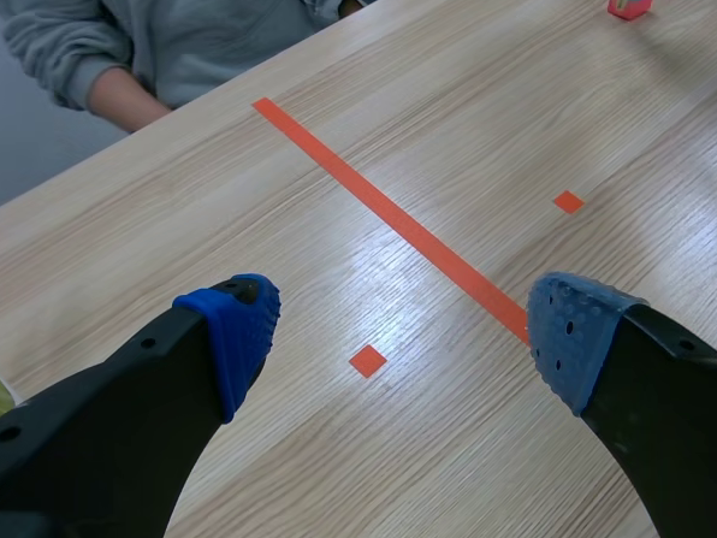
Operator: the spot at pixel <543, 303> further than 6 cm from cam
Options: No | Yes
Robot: Yes
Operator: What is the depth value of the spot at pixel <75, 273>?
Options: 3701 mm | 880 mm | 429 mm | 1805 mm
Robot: 429 mm
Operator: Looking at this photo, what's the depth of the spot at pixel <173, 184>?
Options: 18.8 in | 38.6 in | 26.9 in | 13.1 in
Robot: 18.8 in
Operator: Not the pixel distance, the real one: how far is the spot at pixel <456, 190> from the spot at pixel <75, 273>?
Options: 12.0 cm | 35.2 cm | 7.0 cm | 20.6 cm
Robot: 35.2 cm
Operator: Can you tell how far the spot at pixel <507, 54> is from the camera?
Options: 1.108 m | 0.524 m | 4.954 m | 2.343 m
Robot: 0.524 m
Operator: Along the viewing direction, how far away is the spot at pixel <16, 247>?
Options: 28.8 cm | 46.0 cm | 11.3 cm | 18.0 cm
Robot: 46.0 cm
